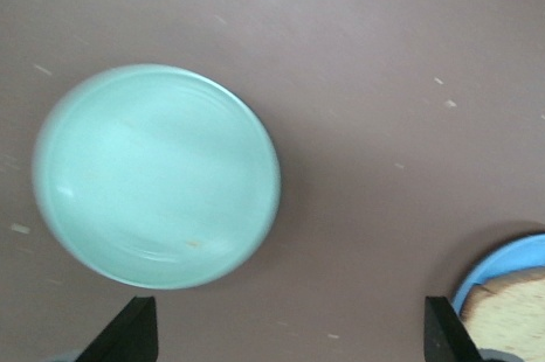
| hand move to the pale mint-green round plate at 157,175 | Left by 14 cm, up by 0 cm, forward by 25 cm. |
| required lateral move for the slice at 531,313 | Right. |
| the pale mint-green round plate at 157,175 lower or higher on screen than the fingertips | Higher. |
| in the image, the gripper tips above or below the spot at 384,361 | Above. |
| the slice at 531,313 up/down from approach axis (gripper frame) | Down by 14 cm. |
